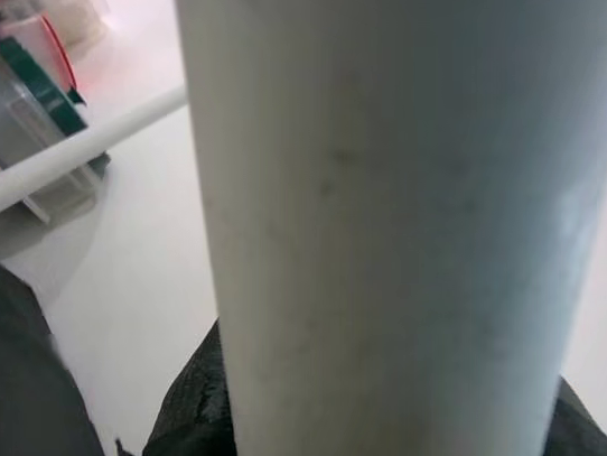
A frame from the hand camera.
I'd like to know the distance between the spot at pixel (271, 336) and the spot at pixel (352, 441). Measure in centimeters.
That's roughly 1.6 centimeters.
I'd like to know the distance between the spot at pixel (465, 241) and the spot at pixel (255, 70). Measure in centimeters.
That's roughly 2.7 centimeters.
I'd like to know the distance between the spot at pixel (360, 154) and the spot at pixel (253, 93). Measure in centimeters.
That's roughly 1.2 centimeters.
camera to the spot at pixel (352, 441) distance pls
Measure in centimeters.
Depth: 5.4 centimeters.
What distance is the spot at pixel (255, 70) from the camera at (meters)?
0.045 meters from the camera.
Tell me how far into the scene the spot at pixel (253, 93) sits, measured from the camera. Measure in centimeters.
Roughly 4.6 centimeters.
